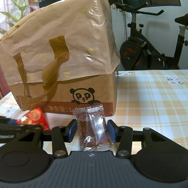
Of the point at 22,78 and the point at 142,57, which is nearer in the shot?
the point at 22,78

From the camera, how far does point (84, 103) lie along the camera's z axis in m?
0.20

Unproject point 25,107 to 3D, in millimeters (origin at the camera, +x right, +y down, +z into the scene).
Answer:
(-128, 25, 172)

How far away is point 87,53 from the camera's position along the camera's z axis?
145 millimetres

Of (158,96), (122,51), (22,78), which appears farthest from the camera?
(122,51)

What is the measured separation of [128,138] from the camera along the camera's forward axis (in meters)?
0.07

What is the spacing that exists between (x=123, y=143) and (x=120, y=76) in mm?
316

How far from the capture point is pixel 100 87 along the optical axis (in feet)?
0.56

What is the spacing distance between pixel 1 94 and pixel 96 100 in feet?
1.96

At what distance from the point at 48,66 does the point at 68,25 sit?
0.07m

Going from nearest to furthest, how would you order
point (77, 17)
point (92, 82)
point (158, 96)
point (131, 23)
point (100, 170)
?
point (100, 170) < point (77, 17) < point (92, 82) < point (158, 96) < point (131, 23)

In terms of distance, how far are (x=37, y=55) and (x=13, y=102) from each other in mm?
310

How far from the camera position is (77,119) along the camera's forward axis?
14.3 centimetres

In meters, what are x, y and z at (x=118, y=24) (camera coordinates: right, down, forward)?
(0.361, -1.001, 1.298)

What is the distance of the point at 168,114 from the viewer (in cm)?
16.9

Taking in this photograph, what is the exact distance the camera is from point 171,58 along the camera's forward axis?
0.78 m

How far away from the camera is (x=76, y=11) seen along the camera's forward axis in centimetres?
11.3

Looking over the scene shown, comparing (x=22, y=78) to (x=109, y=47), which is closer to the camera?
(x=109, y=47)

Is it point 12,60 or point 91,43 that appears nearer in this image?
point 91,43

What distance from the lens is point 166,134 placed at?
136 mm

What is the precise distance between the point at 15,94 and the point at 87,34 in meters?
0.27

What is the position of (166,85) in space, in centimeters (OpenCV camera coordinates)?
(20.7, -2.6, 25.8)

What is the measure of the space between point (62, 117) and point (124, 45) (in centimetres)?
129.7
